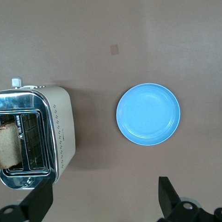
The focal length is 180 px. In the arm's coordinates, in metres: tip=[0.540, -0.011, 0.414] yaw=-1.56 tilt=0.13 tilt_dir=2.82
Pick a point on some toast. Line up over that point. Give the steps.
Toast: at (4, 145)
Going straight down, the gripper lands at: (120, 105)
Error right in the picture ≈ -0.253 m
Error up in the picture ≈ -0.053 m
Picture right, in the arm's axes = (cos(yaw), sin(yaw)) = (cos(-1.56), sin(-1.56)) = (0.011, -1.000)
Picture up, in the arm's axes = (-sin(yaw), cos(yaw)) = (1.000, 0.011)
Move = error right * picture right + error up * picture up = -0.253 * (0.011, -1.000) + (-0.053) * (1.000, 0.011) = (-0.056, 0.252) m
Target = tip + move = (0.540, -0.011) + (-0.056, 0.252) = (0.484, 0.241) m
Distance to move = sqrt((-0.056)^2 + 0.252^2) = 0.258 m
Lined up already (within 0.02 m)? 0.258 >= 0.02, so no
